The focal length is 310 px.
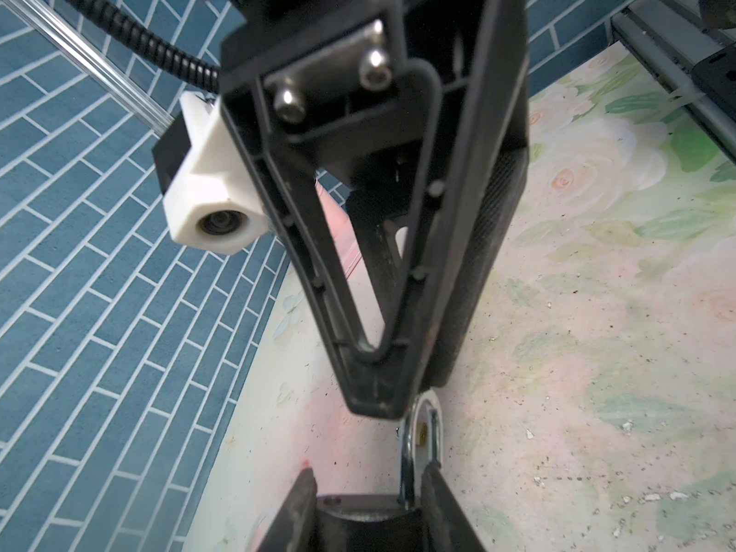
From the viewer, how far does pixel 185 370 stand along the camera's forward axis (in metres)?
0.57

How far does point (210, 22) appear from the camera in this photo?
0.56 metres

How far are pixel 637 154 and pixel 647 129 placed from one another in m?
0.03

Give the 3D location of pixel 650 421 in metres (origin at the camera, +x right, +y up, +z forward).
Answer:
(0.188, -0.090, 0.200)

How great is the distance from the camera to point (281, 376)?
1.744 feet

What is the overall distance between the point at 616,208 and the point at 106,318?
0.71 m

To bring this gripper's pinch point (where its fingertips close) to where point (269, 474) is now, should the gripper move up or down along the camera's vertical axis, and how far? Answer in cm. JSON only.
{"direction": "down", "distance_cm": 20.0}

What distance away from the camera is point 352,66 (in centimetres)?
6.5

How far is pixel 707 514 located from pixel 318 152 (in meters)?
0.27

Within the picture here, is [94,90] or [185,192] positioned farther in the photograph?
[94,90]

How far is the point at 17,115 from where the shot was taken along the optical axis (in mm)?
515

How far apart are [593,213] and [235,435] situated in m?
0.59

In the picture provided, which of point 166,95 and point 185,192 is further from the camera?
point 166,95

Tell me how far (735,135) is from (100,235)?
2.674 feet

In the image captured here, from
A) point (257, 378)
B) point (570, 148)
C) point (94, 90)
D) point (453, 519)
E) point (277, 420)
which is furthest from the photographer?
point (94, 90)

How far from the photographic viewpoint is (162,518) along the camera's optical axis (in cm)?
46.7

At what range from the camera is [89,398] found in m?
0.45

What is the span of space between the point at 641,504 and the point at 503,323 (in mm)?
159

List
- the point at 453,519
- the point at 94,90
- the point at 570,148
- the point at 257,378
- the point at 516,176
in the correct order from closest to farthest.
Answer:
the point at 453,519 → the point at 516,176 → the point at 570,148 → the point at 257,378 → the point at 94,90

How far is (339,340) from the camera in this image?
0.07 metres

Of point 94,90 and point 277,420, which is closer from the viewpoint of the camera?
point 277,420

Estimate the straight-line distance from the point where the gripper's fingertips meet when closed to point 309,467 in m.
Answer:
0.34

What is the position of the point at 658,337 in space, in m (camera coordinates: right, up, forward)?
(0.212, -0.043, 0.224)

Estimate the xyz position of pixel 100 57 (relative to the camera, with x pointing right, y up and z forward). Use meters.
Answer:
(-0.505, 0.384, 0.618)

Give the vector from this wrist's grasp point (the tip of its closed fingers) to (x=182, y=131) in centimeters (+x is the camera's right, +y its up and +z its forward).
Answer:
(-7.2, 11.1, 3.8)

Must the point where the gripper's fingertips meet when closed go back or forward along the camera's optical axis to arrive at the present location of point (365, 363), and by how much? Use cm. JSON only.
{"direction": "back", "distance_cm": 1.9}

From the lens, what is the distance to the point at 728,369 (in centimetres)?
19.2
